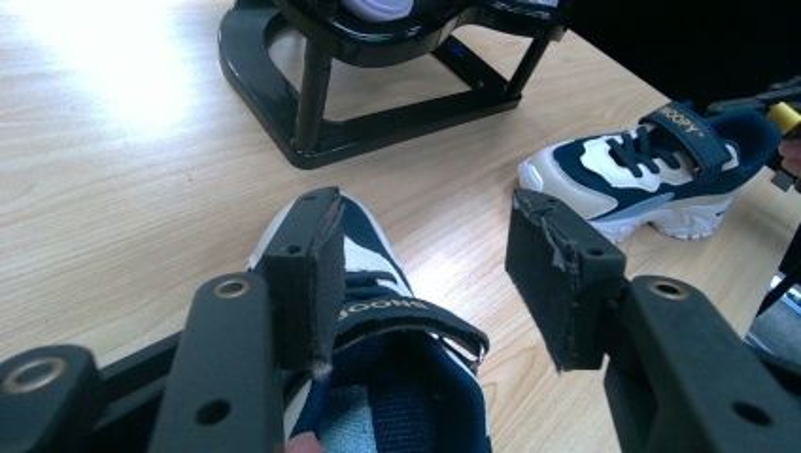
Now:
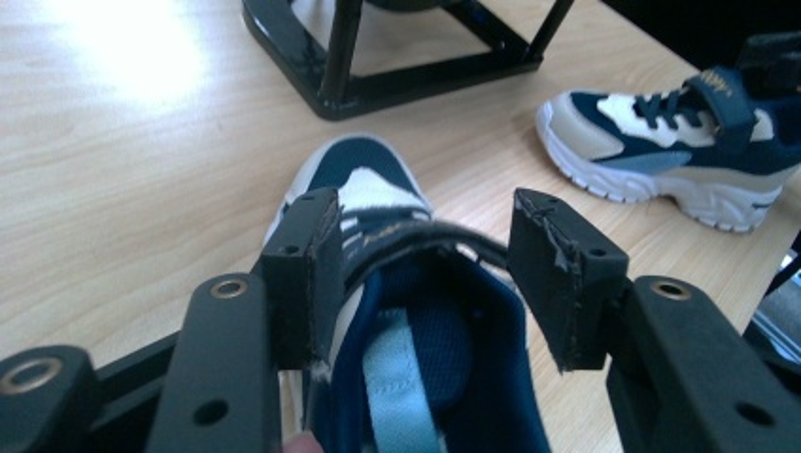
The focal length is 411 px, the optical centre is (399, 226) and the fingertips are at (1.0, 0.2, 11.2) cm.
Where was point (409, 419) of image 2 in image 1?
out of view
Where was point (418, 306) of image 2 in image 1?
[379, 384]
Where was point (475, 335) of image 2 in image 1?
[435, 417]
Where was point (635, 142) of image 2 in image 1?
[627, 194]
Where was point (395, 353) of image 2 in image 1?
[353, 438]
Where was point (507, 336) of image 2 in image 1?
[465, 424]
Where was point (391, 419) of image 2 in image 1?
out of view
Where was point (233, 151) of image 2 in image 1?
[202, 205]
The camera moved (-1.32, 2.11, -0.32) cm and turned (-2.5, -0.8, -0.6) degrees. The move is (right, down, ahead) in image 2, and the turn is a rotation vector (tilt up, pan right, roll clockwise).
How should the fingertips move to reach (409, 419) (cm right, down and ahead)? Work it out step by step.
Same point in image 1: out of view, so can't triangulate
Depth by eye ≈ 13.1 cm
Right of the camera = (x - centre x) × depth / focal length = (409 - 399) × 13.1 / 411 = 0.3 cm
Down from the camera = (y - centre y) × depth / focal length = (419 - 226) × 13.1 / 411 = 6.2 cm
Offset = (right, down, depth) - fingertips = (0.3, 6.2, 13.1) - (1.0, 0.2, 11.2) = (-0.7, 6.0, 1.9) cm
Between the fingers? no
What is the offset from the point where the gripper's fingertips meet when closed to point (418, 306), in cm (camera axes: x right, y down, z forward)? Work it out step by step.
Same point in image 1: (379, 384)
Lens distortion: small
Without the rotation = (379, 384) rotated by (2.5, 0.8, 0.6) degrees = (383, 363)
Disparity in y = 363 - 306 = 57 px
Pixels from centre = 363 - 226 = 137 px
Depth = (focal length × move down - pixels from centre × move ahead) / disparity = (411 × 2.11 - 137 × (-0.32)) / 57 = (867.21 - (-43.84)) / 57 = 911.05 / 57 = 16.0 cm
Right of the camera = (x - centre x) × depth / focal length = (418 - 399) × 16.0 / 411 = 0.7 cm
Down from the camera = (y - centre y) × depth / focal length = (306 - 226) × 16.0 / 411 = 3.1 cm
Offset = (right, down, depth) - fingertips = (0.7, 3.1, 16.0) - (1.0, 0.2, 11.2) = (-0.3, 2.9, 4.8) cm
Between the fingers? no
